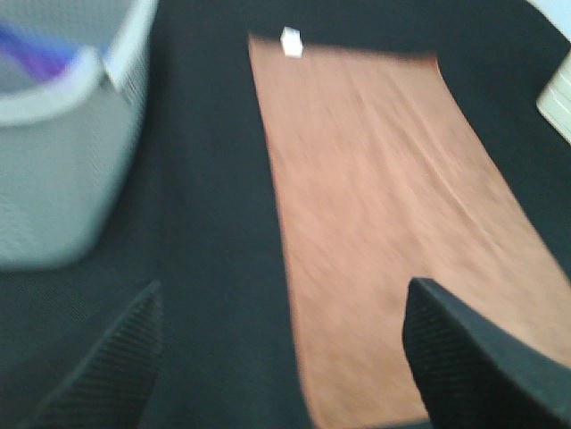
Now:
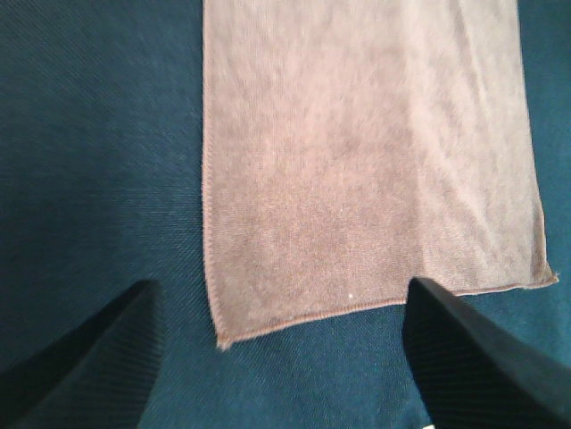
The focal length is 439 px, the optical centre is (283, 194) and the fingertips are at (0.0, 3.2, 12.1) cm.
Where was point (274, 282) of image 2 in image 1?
[358, 400]
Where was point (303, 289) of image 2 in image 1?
[381, 404]
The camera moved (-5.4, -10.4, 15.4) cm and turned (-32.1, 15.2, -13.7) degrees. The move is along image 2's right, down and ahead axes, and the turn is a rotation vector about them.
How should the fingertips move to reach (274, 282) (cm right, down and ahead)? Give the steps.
Same point in image 1: (358, 400)
Lens distortion: small
With the camera's turn undone = (358, 400) rotated by (32.1, -15.2, 13.7) degrees = (219, 138)
Parallax in y = 138 − 282 = -144 px
Pixels from centre = 138 − 194 = -56 px
Depth = (focal length × move down − pixels from centre × move ahead) / parallax = (439 × (-10.4) − (-56) × 15.4) / (-144) = (-4565.6 − (-862.4)) / (-144) = -3703.2 / (-144) = 25.7 cm
Right of the camera = (x − centre x) × depth / focal length = (274 − 283) × 25.7 / 439 = -0.5 cm
Down from the camera = (y − centre y) × depth / focal length = (282 − 194) × 25.7 / 439 = 5.2 cm
From the fingertips = (right, down, depth) − fingertips = (-0.5, 5.2, 25.7) − (0.0, 3.2, 12.1) = (-0.5, 2.0, 13.6) cm
Between the fingers? no
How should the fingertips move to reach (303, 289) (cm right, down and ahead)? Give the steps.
Same point in image 1: (381, 404)
Lens distortion: small
With the camera's turn undone = (381, 404) rotated by (32.1, -15.2, 13.7) degrees = (239, 145)
Parallax in y = 145 − 289 = -144 px
Pixels from centre = 145 − 194 = -49 px
Depth = (focal length × move down − pixels from centre × move ahead) / parallax = (439 × (-10.4) − (-49) × 15.4) / (-144) = (-4565.6 − (-754.6)) / (-144) = -3811 / (-144) = 26.5 cm
Right of the camera = (x − centre x) × depth / focal length = (303 − 283) × 26.5 / 439 = 1.2 cm
Down from the camera = (y − centre y) × depth / focal length = (289 − 194) × 26.5 / 439 = 5.7 cm
From the fingertips = (right, down, depth) − fingertips = (1.2, 5.7, 26.5) − (0.0, 3.2, 12.1) = (1.2, 2.5, 14.4) cm
Between the fingers? no
